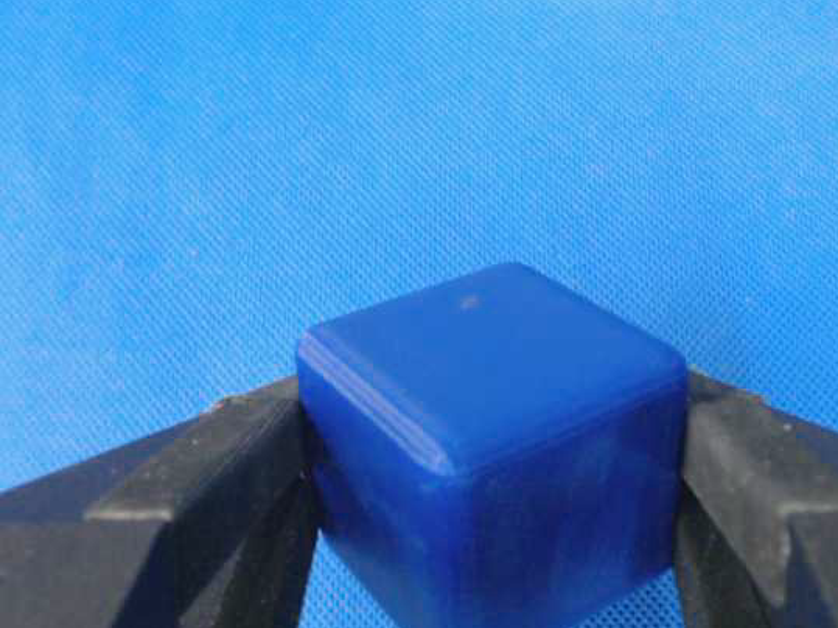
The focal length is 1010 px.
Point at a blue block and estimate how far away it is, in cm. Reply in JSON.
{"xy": [499, 420], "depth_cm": 11.3}
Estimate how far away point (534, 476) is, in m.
0.114
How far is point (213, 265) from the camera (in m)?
0.206
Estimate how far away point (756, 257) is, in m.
0.206
